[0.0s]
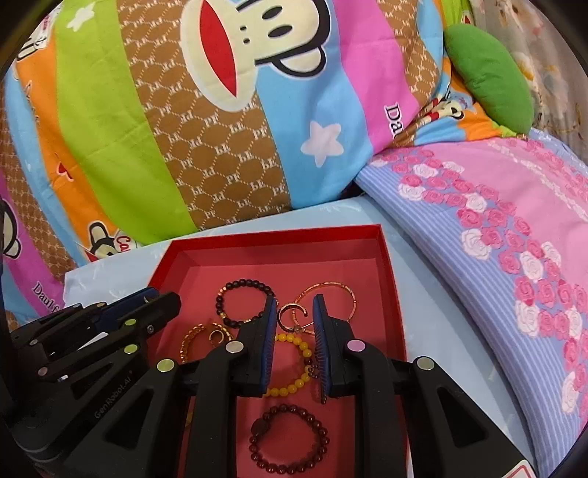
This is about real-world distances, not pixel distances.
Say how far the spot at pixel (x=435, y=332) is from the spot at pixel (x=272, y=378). 0.147 metres
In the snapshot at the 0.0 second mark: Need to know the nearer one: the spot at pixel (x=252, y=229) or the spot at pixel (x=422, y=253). The spot at pixel (x=422, y=253)
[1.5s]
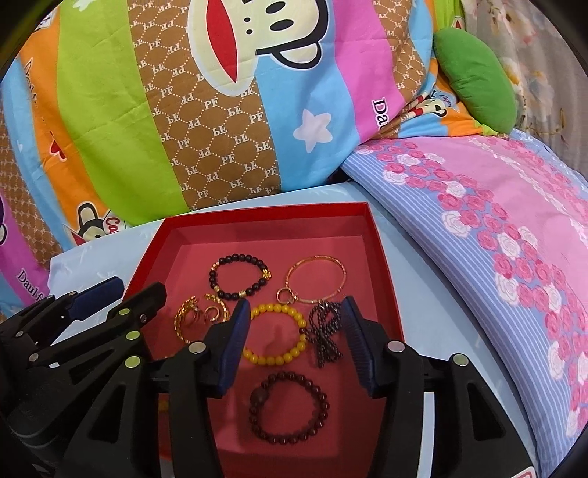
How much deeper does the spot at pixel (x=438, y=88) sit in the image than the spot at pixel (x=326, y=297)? 0.180 metres
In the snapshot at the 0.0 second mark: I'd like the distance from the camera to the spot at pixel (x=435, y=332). 0.165 metres
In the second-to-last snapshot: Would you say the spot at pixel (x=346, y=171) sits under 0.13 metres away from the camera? No
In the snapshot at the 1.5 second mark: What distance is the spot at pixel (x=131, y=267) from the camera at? 0.264 metres
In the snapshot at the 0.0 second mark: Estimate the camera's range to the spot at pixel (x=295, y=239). 0.229 metres
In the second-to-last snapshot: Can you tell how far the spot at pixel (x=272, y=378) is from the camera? 0.169 metres
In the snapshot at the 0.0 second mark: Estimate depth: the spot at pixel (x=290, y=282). 0.236 metres
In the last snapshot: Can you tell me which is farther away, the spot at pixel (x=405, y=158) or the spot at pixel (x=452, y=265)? The spot at pixel (x=405, y=158)
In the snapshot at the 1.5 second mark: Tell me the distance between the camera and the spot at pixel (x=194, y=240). 0.275 metres
